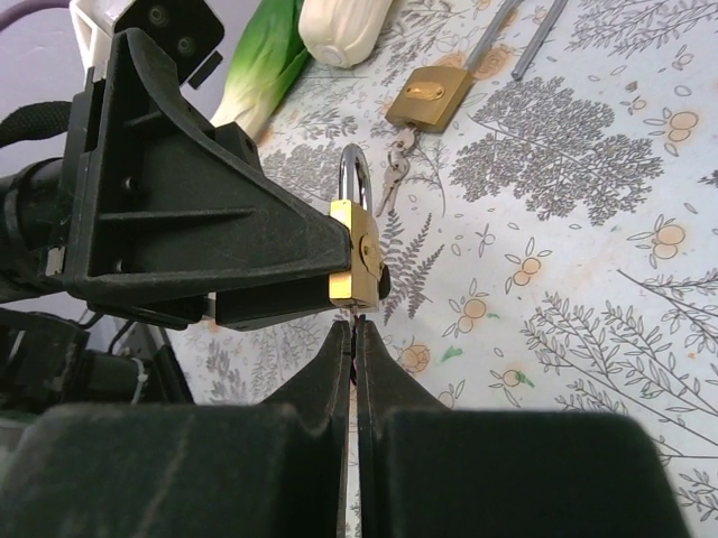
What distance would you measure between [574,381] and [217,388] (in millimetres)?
279

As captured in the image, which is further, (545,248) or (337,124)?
(337,124)

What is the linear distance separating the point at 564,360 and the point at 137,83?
0.681 feet

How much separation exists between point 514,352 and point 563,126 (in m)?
0.13

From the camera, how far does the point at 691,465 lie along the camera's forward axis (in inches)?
6.13

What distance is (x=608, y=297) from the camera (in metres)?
0.20

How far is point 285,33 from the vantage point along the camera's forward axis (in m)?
0.46

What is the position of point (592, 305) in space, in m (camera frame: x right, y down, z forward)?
(0.106, 0.014, 0.199)

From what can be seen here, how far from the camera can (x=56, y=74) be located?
54.3 centimetres

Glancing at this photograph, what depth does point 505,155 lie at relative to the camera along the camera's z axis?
0.873ft

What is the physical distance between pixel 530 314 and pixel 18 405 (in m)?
0.38

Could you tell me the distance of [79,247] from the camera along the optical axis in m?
0.13

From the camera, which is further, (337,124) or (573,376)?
(337,124)

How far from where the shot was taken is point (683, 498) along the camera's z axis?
154 mm

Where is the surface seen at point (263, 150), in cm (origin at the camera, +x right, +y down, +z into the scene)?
(-10.7, -13.7, 49.0)

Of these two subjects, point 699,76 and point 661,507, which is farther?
point 699,76

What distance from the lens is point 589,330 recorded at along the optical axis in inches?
7.71
